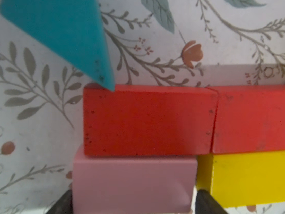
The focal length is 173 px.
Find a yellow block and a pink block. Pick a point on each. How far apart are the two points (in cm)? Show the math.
Yellow block: at (259, 178), depth ≈ 9.4 cm
Pink block: at (133, 185), depth ≈ 8.2 cm
Difference across the image ≈ 6.8 cm
Depth difference = 9.4 - 8.2 = 1.2 cm
Total distance = √(difference across the image² + depth difference²) = √(6.8² + 1.2²) = 6.9 cm
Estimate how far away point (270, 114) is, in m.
0.086
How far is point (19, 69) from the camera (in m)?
0.083
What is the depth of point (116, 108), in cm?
7.5
